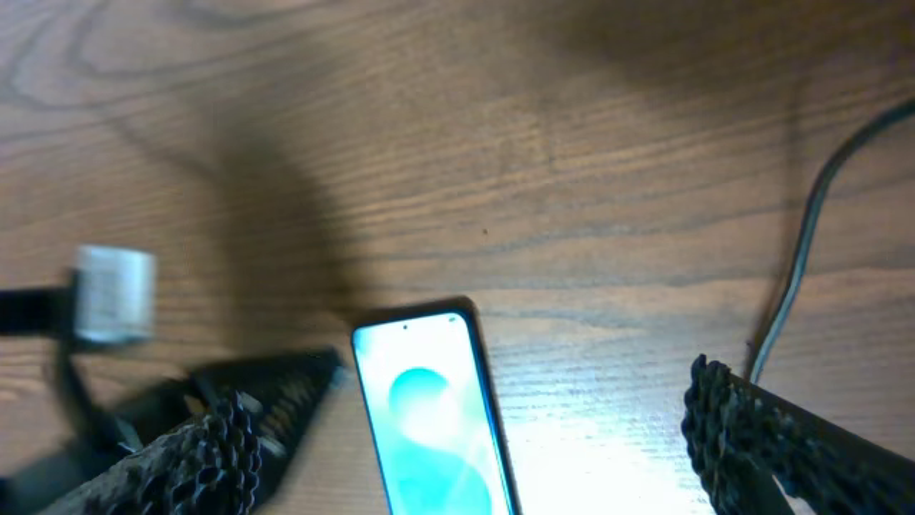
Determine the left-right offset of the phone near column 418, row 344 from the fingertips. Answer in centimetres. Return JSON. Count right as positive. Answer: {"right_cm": -2.0}
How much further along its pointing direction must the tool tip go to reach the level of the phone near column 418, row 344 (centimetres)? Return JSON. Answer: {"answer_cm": 13.9}
